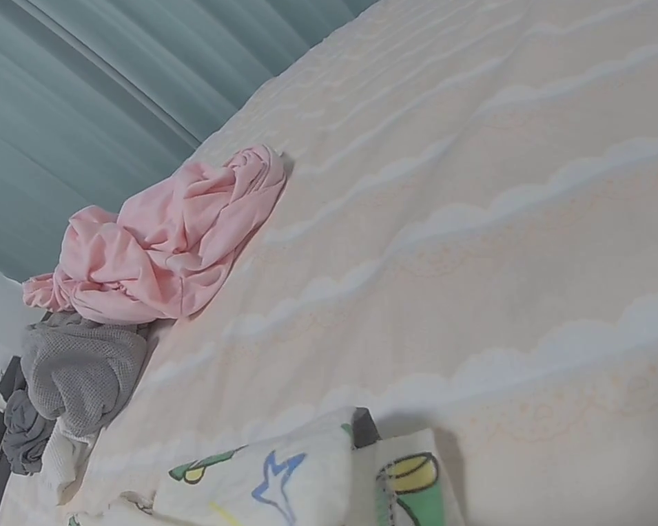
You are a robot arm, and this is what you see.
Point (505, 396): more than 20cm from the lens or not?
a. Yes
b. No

b.

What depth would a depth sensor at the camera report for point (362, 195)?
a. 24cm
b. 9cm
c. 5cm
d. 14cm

a.

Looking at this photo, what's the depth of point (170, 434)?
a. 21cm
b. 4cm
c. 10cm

a.

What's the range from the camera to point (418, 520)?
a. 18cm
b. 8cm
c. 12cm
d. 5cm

b.

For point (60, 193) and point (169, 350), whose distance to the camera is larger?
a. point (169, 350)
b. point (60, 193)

b.

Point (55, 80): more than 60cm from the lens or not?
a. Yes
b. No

a.

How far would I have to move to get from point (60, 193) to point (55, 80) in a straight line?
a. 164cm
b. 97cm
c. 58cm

c.

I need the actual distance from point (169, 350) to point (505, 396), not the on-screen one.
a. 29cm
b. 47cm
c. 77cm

a.

